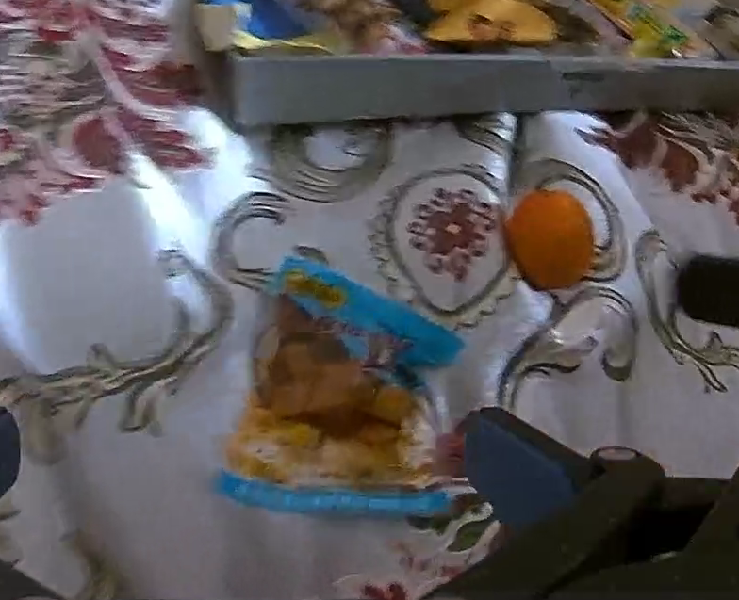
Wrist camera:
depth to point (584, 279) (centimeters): 27
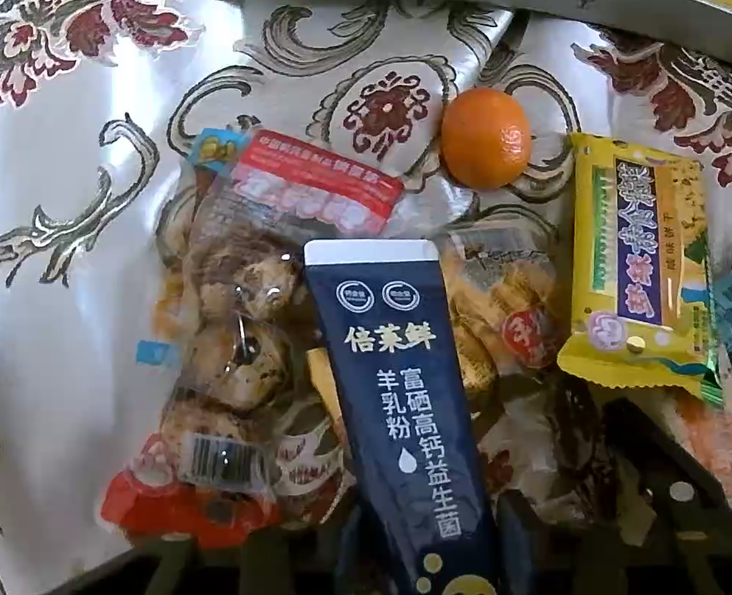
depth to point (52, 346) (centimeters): 17
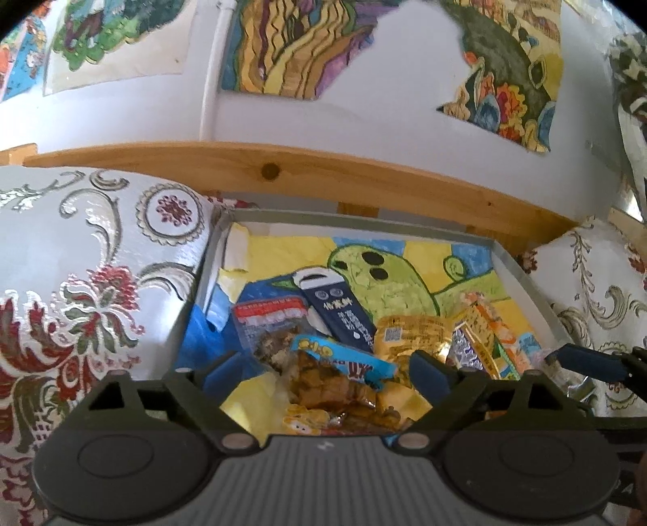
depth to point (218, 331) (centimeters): 21
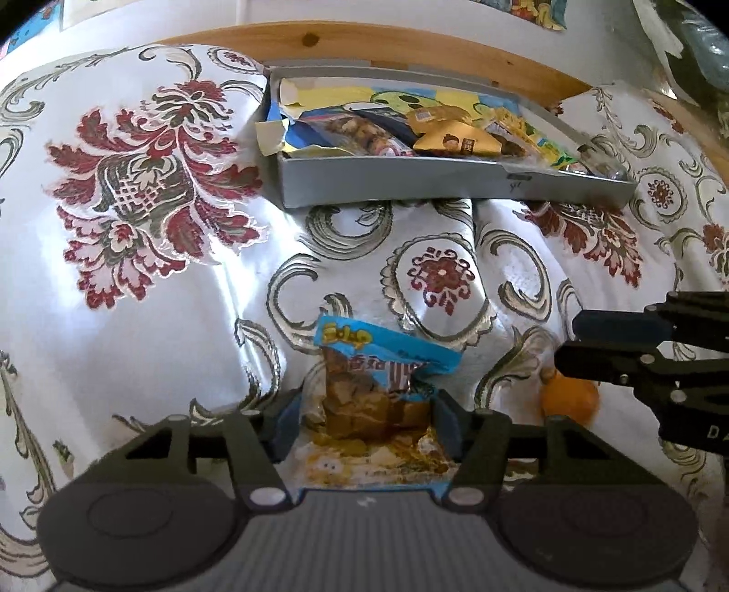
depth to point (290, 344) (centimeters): 15
